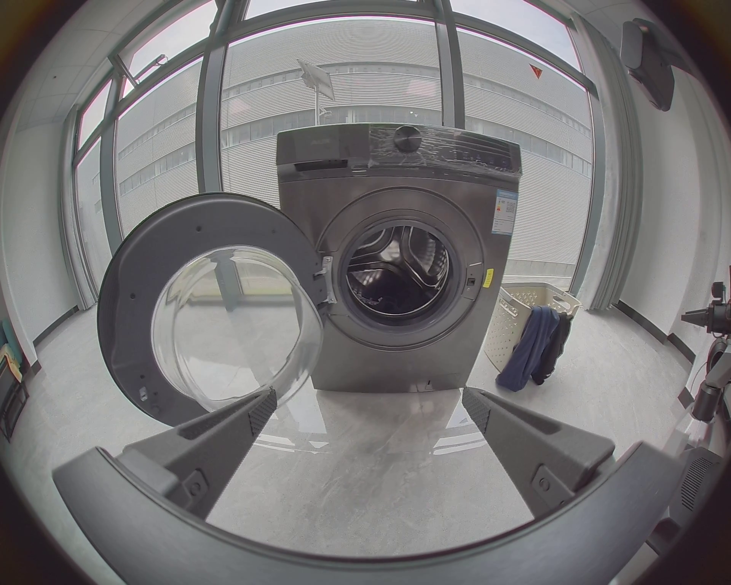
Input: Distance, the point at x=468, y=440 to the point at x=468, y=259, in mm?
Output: 571
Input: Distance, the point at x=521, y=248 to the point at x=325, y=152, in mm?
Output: 1540
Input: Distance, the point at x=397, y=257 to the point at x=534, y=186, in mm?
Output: 1306
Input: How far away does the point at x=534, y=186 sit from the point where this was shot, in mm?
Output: 1021
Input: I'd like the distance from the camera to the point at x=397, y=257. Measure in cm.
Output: 67.9
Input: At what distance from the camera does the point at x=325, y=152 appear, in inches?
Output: 14.0
